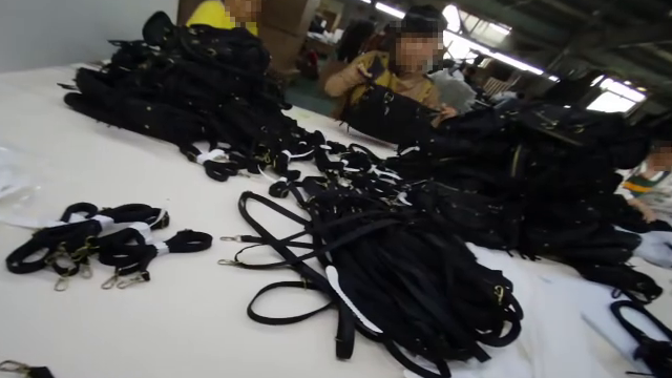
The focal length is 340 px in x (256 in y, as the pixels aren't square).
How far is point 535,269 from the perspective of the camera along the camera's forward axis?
92.2cm

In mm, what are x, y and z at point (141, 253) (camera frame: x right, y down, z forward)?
(-307, 131, 496)

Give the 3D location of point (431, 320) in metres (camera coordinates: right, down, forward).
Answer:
(0.151, 0.267, 0.481)

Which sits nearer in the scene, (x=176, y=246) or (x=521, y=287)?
(x=176, y=246)

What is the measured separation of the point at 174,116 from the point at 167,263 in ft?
1.832

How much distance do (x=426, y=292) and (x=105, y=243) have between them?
52.1 centimetres

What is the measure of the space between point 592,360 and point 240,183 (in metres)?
0.914

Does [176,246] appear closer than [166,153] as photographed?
Yes

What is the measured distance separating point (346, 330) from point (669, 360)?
75.5 cm

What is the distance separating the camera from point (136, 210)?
22.51 inches

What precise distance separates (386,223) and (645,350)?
704 mm

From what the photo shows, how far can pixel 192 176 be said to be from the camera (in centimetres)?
81.4

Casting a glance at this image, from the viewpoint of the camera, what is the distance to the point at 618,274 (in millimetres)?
1024

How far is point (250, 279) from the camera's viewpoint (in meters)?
0.527

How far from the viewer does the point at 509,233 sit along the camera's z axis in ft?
3.040

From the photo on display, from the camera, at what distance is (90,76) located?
893 mm

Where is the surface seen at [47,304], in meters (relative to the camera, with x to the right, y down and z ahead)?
(-0.371, 0.189, 0.372)

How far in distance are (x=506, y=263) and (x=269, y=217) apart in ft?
2.085

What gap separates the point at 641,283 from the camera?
1018 millimetres

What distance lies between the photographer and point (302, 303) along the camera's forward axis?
49.9 cm
